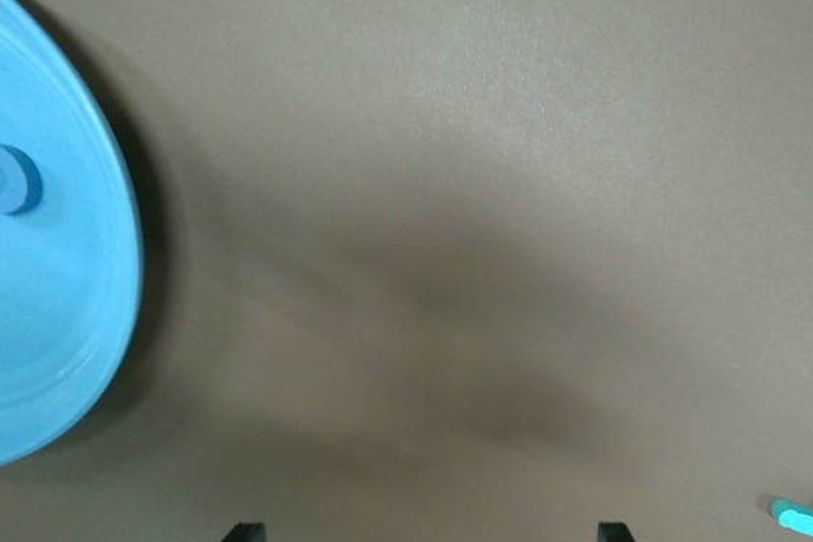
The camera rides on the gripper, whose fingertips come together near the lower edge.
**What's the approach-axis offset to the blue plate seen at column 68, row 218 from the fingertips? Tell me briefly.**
Looks like 51 mm.

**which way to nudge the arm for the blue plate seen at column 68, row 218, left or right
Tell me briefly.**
Left, that's it.

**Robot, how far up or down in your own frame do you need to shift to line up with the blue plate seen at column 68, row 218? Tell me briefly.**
Looks like 97 mm up.

